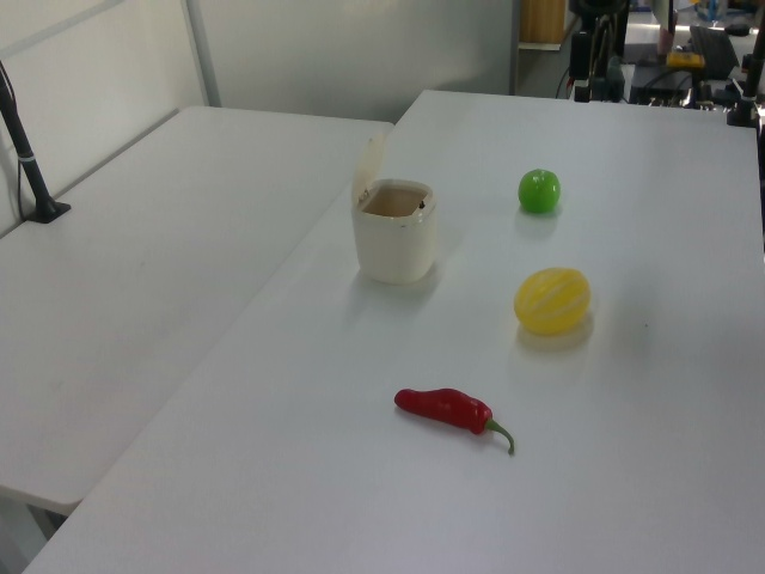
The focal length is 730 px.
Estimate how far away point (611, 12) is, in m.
0.96
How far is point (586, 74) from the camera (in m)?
0.98
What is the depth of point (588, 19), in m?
0.97
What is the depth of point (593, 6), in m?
0.95
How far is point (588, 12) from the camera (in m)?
0.96
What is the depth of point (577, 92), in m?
1.01
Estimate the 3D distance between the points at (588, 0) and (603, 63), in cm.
14.3
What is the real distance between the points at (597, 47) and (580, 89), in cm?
5.8
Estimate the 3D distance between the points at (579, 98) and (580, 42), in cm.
8.6
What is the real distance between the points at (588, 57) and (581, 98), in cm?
6.8
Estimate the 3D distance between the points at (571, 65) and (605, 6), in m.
0.08
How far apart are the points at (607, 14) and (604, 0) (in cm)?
2.0
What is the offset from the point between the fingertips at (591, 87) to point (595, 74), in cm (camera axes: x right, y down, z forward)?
1.6, -2.8, 2.9
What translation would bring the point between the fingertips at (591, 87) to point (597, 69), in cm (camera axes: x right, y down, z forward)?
1.6, -3.3, 2.4
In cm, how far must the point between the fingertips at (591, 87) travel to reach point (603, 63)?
4.7
